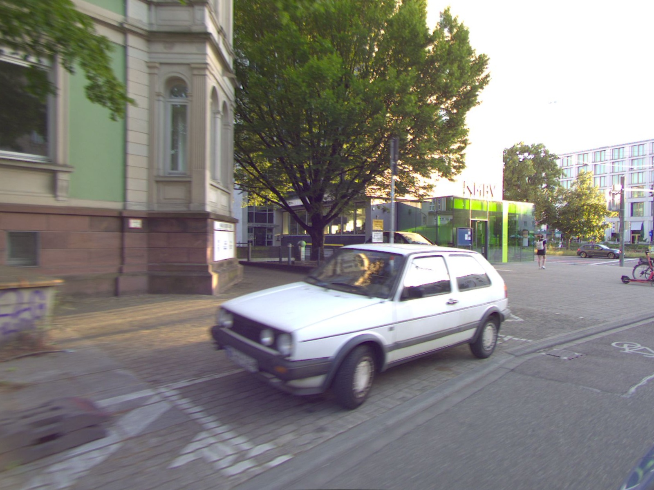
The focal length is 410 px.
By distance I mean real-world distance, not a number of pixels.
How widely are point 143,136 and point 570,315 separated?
9790mm

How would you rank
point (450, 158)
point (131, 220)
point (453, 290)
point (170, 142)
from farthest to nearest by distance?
point (450, 158) → point (170, 142) → point (131, 220) → point (453, 290)

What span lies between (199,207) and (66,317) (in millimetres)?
3575

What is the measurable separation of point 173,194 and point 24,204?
107 inches

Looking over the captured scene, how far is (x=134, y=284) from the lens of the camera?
892 centimetres

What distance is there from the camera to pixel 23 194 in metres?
7.78

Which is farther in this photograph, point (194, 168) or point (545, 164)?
point (545, 164)

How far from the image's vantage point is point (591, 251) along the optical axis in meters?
41.6

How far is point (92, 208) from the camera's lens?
8.54 m

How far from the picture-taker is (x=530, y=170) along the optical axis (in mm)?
56629

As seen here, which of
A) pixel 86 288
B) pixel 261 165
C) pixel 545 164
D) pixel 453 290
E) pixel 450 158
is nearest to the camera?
pixel 453 290

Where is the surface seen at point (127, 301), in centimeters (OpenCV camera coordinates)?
(-386, 105, 805)

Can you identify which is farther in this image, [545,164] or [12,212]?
[545,164]

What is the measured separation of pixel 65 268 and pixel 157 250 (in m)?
1.76

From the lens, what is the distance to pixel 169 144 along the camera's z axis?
963 centimetres

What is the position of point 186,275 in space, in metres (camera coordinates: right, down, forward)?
(-3.10, 0.65, 9.11)

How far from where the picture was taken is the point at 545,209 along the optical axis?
55.9 metres

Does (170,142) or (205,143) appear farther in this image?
(170,142)

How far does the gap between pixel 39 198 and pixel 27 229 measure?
60 centimetres

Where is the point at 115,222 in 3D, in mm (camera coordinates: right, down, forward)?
(-4514, -463, 8865)

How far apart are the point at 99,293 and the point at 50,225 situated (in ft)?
5.17

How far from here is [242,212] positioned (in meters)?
35.3

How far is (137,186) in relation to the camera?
30.1 feet
